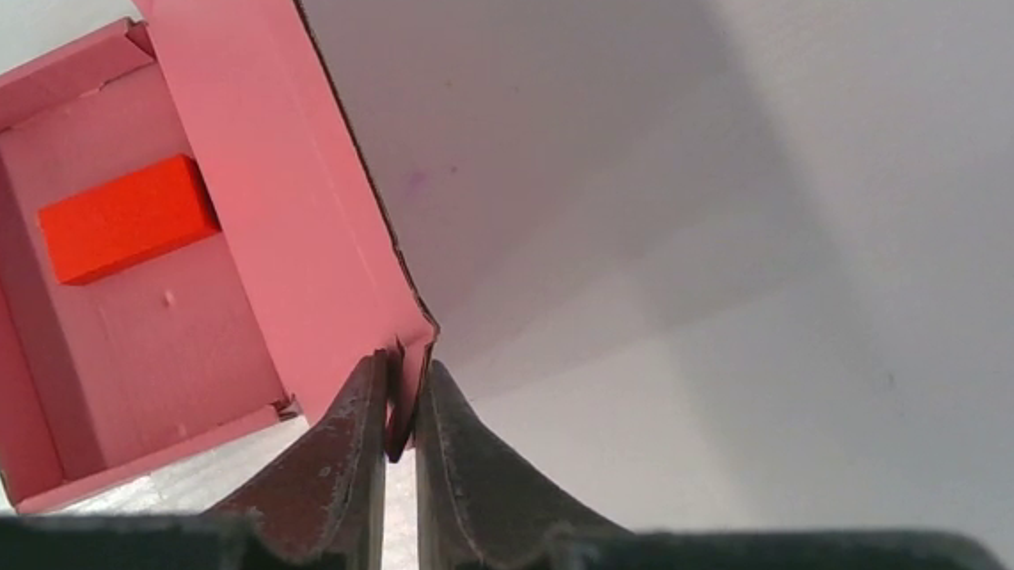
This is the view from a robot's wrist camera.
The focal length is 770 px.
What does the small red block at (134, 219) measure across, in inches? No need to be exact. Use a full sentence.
Side to side, the width of the small red block at (134, 219) is about 1 inch.
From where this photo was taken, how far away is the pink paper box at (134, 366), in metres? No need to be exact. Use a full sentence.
The pink paper box at (134, 366) is at a depth of 0.24 metres.
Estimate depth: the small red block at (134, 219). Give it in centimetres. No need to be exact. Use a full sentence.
From the viewpoint of this photo, the small red block at (134, 219) is 23 centimetres away.
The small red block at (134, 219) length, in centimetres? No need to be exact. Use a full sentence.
The true length of the small red block at (134, 219), not its pixel size, is 5 centimetres.
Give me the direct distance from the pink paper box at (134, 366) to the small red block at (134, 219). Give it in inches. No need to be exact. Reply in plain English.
Straight-line distance, the pink paper box at (134, 366) to the small red block at (134, 219): 2 inches.
